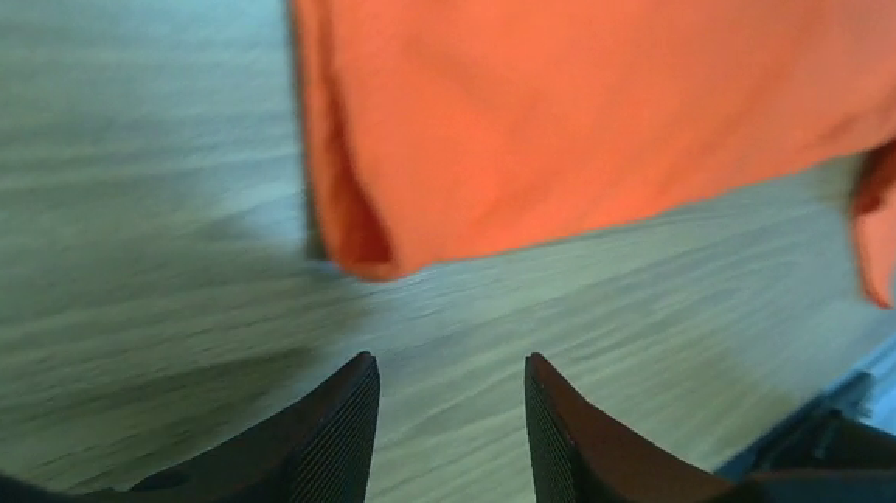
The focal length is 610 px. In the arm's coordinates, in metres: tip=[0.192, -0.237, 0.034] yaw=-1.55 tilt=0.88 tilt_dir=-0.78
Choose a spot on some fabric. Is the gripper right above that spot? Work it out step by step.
Fabric: pixel (525, 79)
Going straight down, the gripper lands at: (391, 331)
Error right in the picture ≈ 0.047 m
Error up in the picture ≈ 0.065 m
Picture right, in the arm's axes = (cos(yaw), sin(yaw)) = (cos(-1.55), sin(-1.55)) = (0.021, -1.000)
Picture up, in the arm's axes = (-sin(yaw), cos(yaw)) = (1.000, 0.021)
Move = error right × picture right + error up × picture up = 0.047 × (0.021, -1.000) + 0.065 × (1.000, 0.021) = (0.066, -0.046) m
Target = tip + move = (0.192, -0.237) + (0.066, -0.046) = (0.258, -0.283) m
Length of the move = √(0.066² + (-0.046)²) = 0.080 m
Lined up (within 0.02 m)? 0.080 ≥ 0.02, so no
